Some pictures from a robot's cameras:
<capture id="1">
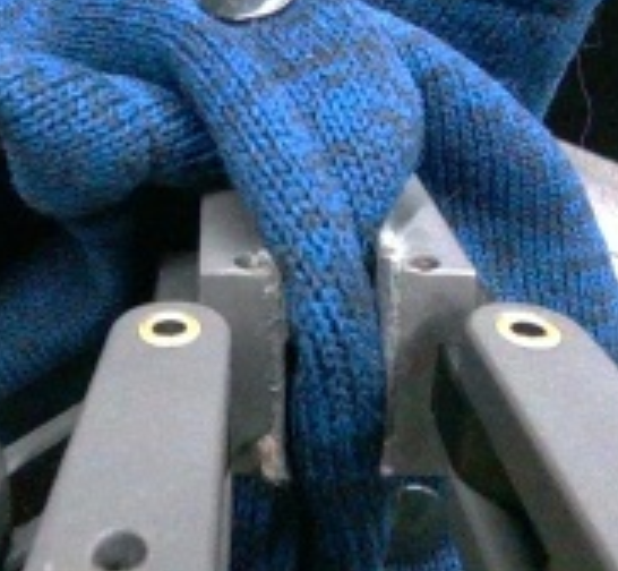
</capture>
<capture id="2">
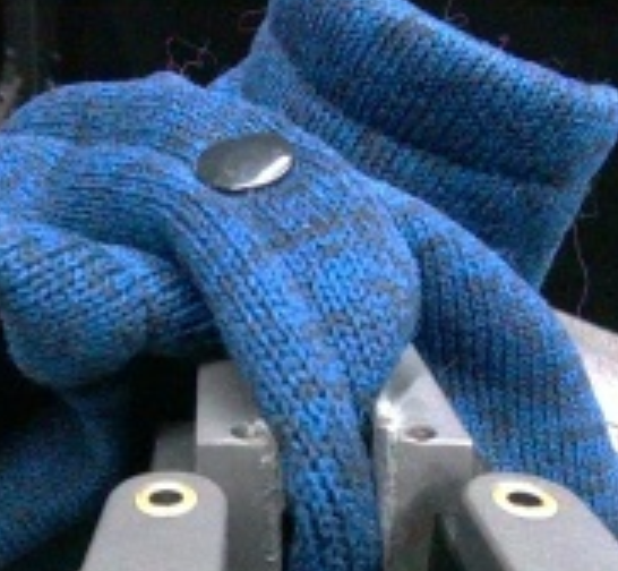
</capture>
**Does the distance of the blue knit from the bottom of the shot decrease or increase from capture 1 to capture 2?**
Decrease.

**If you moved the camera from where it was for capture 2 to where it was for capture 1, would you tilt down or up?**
Down.

